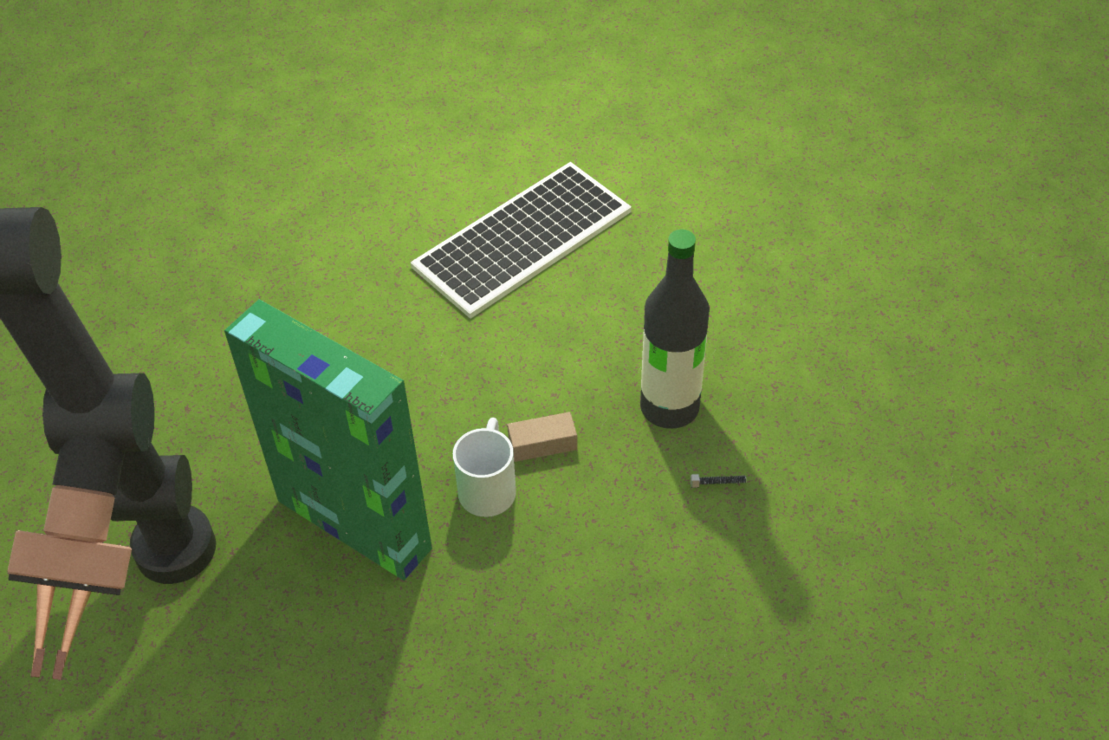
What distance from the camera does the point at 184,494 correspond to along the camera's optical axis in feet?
5.01

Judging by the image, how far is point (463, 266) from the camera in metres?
1.90

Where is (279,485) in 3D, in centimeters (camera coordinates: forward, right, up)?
(163.2, -32.8, -13.8)

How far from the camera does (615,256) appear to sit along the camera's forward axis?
1.92 metres

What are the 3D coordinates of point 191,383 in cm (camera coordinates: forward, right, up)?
(179.2, -47.6, -1.8)

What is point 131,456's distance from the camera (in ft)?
4.63

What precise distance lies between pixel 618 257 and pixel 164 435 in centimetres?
65.8

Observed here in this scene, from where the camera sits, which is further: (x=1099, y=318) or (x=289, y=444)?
(x=1099, y=318)

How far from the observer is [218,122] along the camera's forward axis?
212.0cm

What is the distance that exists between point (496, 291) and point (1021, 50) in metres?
0.97

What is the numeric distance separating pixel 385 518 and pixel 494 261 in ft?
1.69

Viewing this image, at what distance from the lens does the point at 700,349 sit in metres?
1.63

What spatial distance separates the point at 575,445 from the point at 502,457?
0.10 m

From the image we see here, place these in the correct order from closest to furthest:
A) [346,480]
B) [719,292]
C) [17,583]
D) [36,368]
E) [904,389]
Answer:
1. [36,368]
2. [346,480]
3. [17,583]
4. [904,389]
5. [719,292]

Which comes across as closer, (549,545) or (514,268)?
(549,545)

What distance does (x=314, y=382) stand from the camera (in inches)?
54.21

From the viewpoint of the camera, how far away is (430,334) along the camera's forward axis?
1.84 meters

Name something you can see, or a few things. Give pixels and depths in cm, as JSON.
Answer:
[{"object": "bolt", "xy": [716, 480], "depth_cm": 166.5}, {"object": "mug", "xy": [485, 460], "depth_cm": 167.8}]
